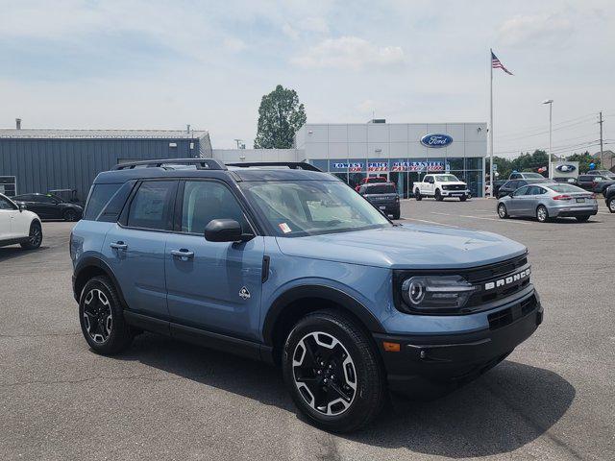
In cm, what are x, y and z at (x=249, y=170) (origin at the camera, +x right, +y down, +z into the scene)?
(-50, -51, 478)

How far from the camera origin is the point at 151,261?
195 inches

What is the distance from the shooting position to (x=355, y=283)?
3578mm

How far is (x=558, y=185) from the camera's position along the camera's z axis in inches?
824

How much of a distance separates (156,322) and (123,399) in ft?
2.50

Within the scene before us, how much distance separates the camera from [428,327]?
338 cm

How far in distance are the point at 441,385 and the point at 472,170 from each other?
5220 centimetres

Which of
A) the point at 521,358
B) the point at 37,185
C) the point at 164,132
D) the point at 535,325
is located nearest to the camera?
the point at 535,325

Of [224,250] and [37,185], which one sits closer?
[224,250]

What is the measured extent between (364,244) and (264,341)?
3.41ft

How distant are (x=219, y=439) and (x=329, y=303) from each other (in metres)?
1.15

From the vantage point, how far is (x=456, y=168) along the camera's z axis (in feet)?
172

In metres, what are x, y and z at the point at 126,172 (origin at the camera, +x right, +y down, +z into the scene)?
(-1.84, -0.59, 5.69)

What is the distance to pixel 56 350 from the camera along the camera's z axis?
5.77m

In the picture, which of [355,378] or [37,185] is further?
[37,185]

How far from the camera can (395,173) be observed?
5178cm

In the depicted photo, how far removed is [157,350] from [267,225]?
7.68 ft

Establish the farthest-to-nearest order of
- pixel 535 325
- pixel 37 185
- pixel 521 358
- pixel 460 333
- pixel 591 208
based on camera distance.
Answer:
pixel 37 185, pixel 591 208, pixel 521 358, pixel 535 325, pixel 460 333

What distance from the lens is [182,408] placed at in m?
4.20

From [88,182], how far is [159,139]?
5219 mm

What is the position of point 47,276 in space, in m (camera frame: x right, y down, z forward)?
(-5.00, 0.88, 10.77)

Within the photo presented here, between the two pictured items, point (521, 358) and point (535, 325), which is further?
point (521, 358)

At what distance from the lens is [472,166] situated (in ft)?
174
